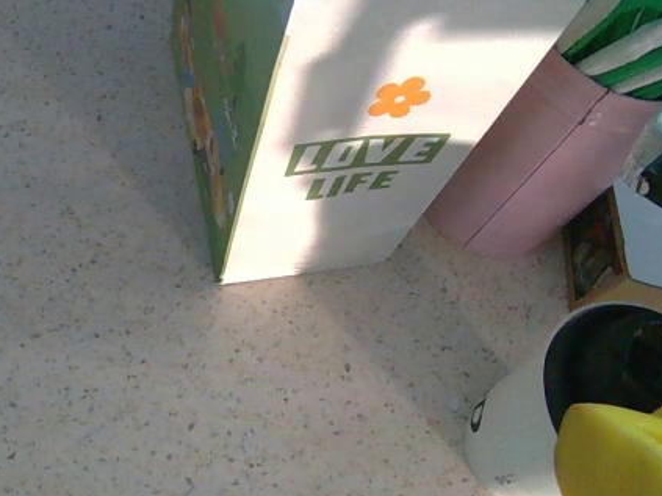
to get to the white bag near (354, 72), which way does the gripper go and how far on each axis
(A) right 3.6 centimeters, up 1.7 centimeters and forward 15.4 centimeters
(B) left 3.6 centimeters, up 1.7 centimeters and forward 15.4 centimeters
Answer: A
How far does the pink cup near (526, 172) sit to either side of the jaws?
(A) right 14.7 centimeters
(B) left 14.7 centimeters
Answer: A
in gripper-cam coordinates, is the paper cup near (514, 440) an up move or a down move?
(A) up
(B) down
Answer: B
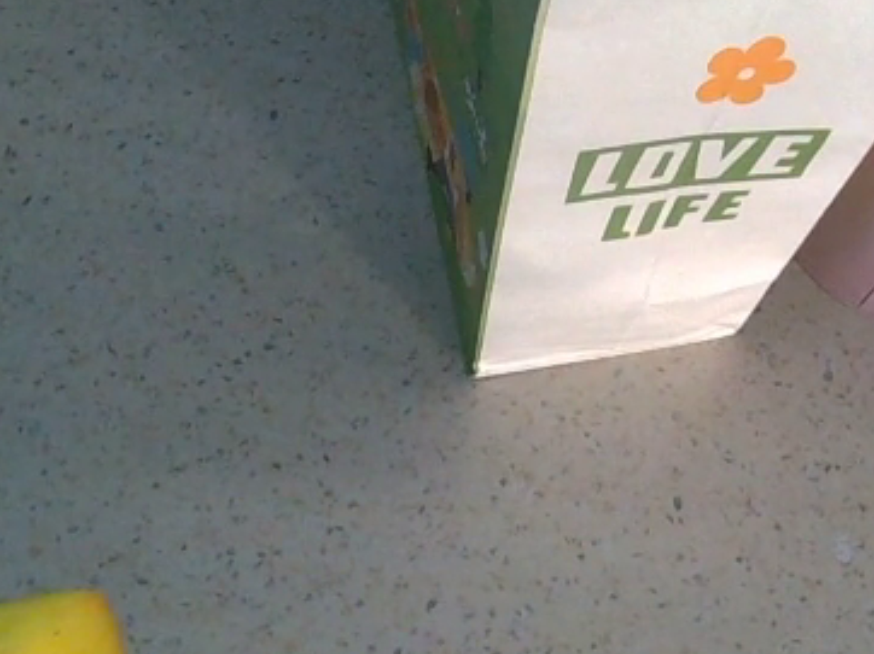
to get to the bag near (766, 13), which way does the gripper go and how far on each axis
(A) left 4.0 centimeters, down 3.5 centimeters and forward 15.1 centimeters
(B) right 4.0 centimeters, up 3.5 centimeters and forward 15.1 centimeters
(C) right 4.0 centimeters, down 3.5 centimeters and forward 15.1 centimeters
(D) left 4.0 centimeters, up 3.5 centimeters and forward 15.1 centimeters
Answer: B
